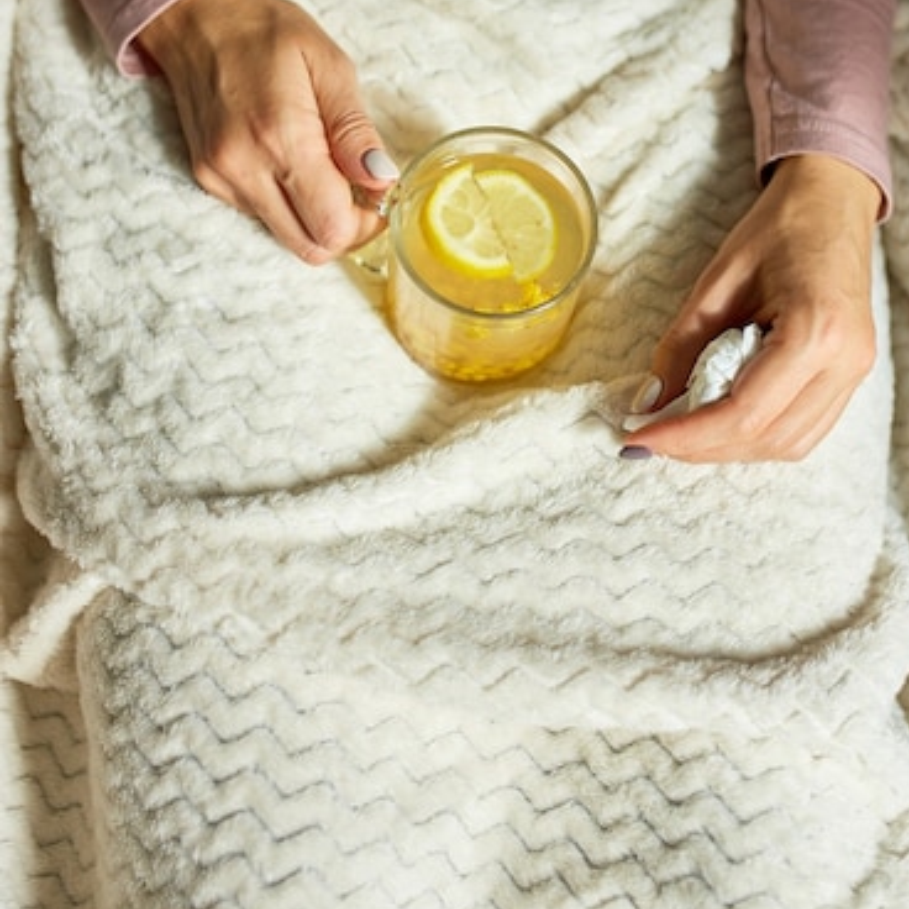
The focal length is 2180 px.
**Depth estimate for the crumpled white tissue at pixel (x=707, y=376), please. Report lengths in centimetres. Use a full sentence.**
The camera is separated from the crumpled white tissue at pixel (x=707, y=376) by 82.4 centimetres.

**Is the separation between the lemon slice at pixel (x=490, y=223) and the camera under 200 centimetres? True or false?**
true

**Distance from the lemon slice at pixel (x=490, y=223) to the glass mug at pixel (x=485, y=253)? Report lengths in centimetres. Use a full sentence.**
The lemon slice at pixel (x=490, y=223) lies at a distance from the glass mug at pixel (x=485, y=253) of about 1.4 centimetres.

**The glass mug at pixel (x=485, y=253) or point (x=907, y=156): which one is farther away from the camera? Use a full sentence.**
Comparing point (x=907, y=156) and the glass mug at pixel (x=485, y=253), the more distant object is point (x=907, y=156).

